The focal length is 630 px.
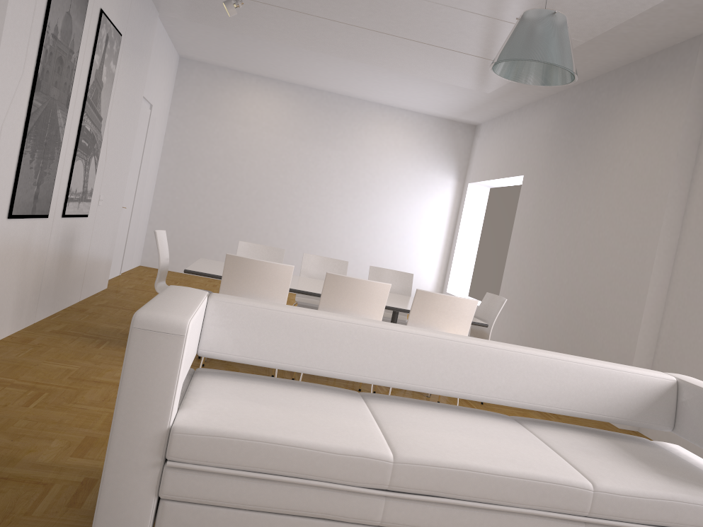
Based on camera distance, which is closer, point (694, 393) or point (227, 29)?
point (694, 393)

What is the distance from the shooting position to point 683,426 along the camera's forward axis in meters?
2.94

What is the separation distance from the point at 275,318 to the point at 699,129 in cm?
452

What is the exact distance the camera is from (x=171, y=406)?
6.72 ft

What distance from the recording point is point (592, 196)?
6.69 meters

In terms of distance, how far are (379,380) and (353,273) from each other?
8.18 meters

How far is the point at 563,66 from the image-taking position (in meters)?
3.12

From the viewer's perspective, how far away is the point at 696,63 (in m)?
5.37

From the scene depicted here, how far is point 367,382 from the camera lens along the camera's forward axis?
2768 mm

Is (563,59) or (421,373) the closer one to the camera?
(421,373)

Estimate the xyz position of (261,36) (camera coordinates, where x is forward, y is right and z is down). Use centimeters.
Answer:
(747, -108, -273)

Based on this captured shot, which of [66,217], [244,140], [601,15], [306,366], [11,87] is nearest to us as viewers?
[306,366]

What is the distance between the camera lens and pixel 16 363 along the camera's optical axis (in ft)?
13.2

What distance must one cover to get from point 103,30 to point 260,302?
3.76 metres

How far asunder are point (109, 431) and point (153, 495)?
130 cm

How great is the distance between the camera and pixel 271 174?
34.8ft

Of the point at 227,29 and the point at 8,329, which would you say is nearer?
the point at 8,329

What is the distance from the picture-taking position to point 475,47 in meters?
6.33

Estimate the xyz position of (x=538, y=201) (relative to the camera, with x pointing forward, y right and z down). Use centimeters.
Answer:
(797, 238, -78)

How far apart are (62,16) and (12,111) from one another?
91 cm

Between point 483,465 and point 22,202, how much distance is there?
3.62 metres

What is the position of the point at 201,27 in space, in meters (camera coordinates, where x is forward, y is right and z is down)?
(8.23, -1.98, -3.13)

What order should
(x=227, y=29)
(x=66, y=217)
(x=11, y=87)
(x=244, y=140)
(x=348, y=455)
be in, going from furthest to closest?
(x=244, y=140)
(x=227, y=29)
(x=66, y=217)
(x=11, y=87)
(x=348, y=455)
